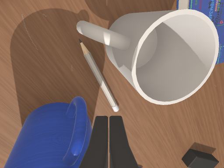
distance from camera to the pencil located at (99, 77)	0.183 m
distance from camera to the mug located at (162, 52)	0.175 m
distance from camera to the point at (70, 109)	0.167 m
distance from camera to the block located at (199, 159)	0.288 m
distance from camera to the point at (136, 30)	0.104 m
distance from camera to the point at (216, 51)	0.110 m
